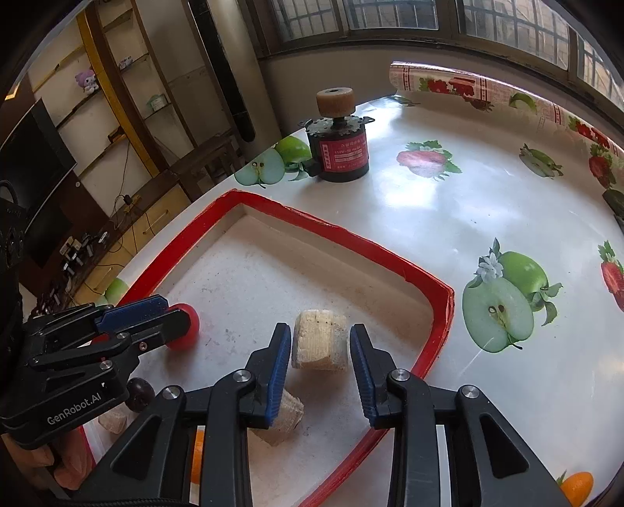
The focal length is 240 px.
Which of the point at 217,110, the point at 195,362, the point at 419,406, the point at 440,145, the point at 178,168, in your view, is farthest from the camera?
the point at 217,110

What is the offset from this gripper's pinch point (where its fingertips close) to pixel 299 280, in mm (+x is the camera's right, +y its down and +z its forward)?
(-14, -28, 38)

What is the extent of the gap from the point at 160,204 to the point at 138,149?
0.545 metres

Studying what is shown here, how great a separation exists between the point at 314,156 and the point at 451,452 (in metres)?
0.246

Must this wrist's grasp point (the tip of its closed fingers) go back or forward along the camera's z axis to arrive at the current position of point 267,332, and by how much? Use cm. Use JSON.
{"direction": "forward", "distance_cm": 2.0}

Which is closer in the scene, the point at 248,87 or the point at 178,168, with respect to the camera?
the point at 178,168

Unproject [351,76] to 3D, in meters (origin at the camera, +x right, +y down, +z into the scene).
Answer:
(0.198, -1.134, 1.074)

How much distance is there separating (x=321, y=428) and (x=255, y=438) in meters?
0.040

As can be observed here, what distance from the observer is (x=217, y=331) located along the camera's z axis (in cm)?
15.7

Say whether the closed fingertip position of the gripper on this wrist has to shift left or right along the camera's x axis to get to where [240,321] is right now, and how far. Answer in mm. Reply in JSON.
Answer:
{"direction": "left", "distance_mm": 55}

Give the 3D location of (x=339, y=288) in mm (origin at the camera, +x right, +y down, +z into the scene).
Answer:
(14, 13, 158)

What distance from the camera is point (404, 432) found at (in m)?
0.053

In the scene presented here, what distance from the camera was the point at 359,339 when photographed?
0.341 feet

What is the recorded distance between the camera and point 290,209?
0.169 m

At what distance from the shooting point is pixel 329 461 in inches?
3.87

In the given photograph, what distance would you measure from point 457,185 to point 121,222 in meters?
1.854

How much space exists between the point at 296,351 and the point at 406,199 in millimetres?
161

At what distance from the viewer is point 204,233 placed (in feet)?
0.660

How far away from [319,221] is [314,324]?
7.0cm

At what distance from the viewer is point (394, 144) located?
0.259 m

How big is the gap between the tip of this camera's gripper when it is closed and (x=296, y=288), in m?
0.044

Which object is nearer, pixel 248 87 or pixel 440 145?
pixel 440 145

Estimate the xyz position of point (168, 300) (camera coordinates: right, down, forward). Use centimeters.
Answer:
(-13.4, 2.8, 18.3)

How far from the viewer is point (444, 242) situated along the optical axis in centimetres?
16.5

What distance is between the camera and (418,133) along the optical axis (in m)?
0.268

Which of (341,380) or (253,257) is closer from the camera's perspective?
(341,380)

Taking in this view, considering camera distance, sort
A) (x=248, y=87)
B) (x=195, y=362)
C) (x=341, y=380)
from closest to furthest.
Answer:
(x=341, y=380), (x=195, y=362), (x=248, y=87)
